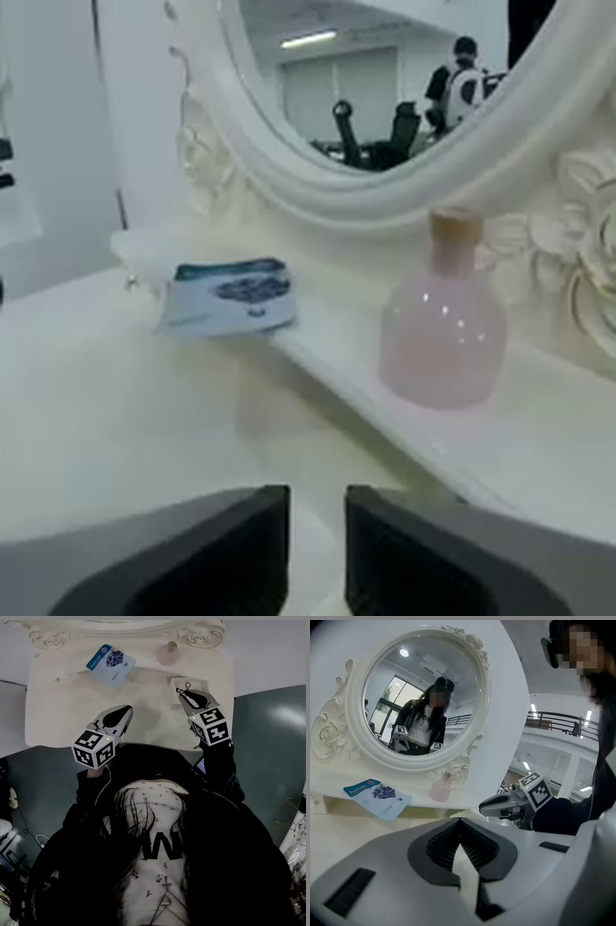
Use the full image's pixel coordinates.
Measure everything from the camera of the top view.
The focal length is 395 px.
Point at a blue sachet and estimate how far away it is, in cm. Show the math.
Position in the image: (229, 297)
Edges: (164, 303), (293, 293)
Apparent size = √((293 − 164)² + (303 − 293)²) = 129 px
True size ≈ 11.6 cm
Depth = focal length × true size ÷ apparent size = 395 × 11.6 ÷ 129 = 35.5 cm
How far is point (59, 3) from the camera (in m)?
0.828
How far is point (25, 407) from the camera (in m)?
0.350
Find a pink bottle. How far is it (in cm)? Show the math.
Position in the image: (444, 323)
Edges: (383, 308), (504, 315)
Apparent size = √((504 − 383)² + (315 − 308)²) = 121 px
True size ≈ 6.9 cm
Depth = focal length × true size ÷ apparent size = 395 × 6.9 ÷ 121 = 22.5 cm
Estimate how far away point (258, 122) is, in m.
0.429
